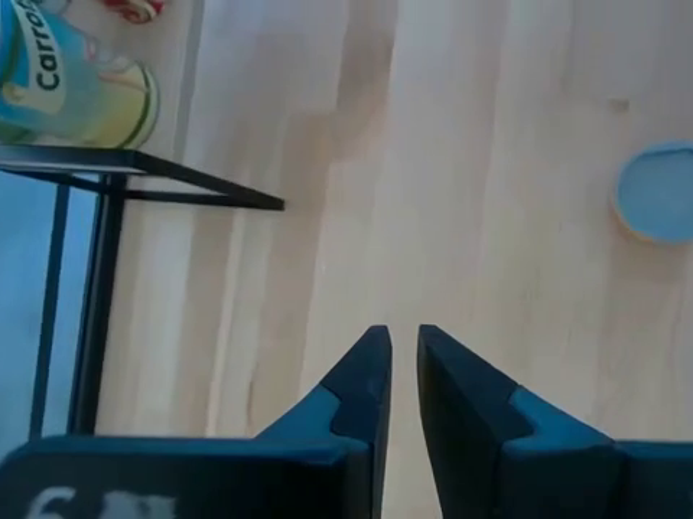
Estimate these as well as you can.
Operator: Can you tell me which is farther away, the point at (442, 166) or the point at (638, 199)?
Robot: the point at (442, 166)
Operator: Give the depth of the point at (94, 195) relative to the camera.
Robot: 0.512 metres
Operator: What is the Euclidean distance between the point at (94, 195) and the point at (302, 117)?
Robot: 0.252 metres
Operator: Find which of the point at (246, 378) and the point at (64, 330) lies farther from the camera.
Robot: the point at (64, 330)
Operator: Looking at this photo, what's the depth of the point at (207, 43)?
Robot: 0.489 metres
